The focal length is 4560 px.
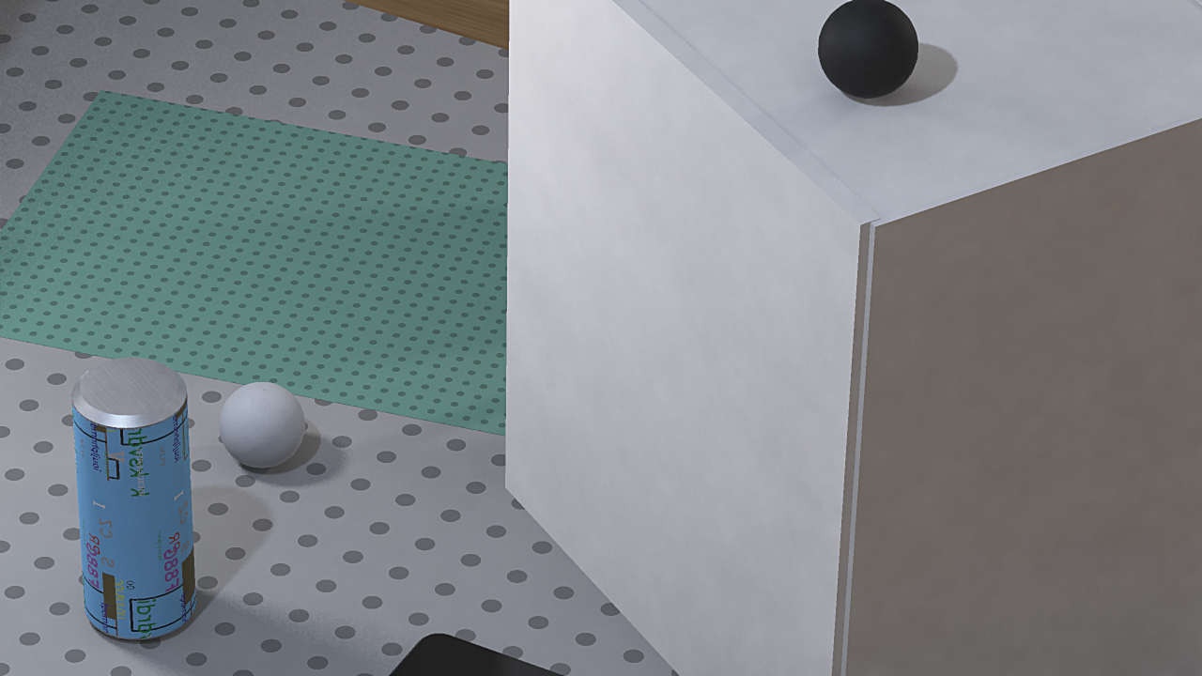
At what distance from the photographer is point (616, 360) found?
6.919 ft

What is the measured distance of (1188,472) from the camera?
2.06m

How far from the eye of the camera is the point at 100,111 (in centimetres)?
253.0

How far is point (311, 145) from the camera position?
250.7 cm

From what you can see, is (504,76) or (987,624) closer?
(987,624)

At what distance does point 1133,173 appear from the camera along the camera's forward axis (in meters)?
1.94

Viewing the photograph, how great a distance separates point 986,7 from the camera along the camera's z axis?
2008 mm

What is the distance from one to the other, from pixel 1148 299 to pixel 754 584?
22.2cm

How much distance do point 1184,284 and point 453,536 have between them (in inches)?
16.68

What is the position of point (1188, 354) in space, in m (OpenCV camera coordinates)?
(0.260, 0.007, 2.018)

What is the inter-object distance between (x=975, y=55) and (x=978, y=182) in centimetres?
9.8

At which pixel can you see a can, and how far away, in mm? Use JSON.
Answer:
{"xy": [134, 498], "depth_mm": 2107}

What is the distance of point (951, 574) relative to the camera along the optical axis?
2.01 meters

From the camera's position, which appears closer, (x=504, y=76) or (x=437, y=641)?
(x=437, y=641)

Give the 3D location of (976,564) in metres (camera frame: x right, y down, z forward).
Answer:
(0.166, 0.100, 2.018)

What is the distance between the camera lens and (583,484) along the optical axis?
85.87 inches

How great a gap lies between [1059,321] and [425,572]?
395 millimetres

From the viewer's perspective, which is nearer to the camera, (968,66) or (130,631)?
(968,66)
